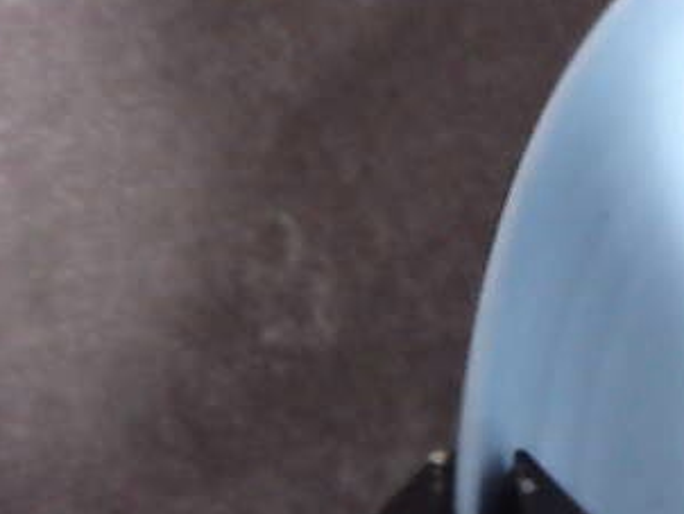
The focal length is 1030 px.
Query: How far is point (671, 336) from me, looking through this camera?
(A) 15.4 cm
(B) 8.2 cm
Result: (A)
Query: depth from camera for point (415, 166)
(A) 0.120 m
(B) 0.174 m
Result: (B)
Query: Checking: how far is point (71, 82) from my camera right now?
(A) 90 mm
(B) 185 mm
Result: (B)
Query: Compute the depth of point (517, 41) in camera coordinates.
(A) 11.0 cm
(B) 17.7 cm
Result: (B)
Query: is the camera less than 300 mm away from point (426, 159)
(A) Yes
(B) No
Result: (A)
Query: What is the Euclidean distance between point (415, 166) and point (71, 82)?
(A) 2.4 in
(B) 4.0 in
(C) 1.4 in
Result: (A)
